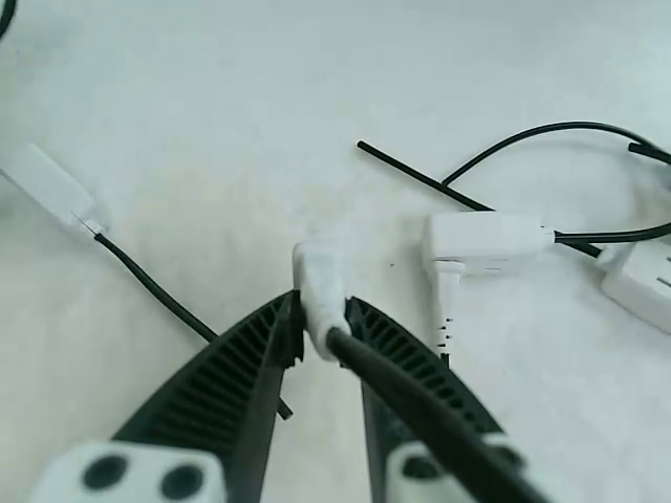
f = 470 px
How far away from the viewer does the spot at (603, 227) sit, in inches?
9.3 in
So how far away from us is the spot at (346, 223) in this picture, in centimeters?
24.7 cm
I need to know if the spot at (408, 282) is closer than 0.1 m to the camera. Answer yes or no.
no
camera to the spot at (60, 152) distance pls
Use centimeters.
29.4 cm
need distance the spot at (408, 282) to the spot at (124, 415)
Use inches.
5.5 in
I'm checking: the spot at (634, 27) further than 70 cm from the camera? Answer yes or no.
no
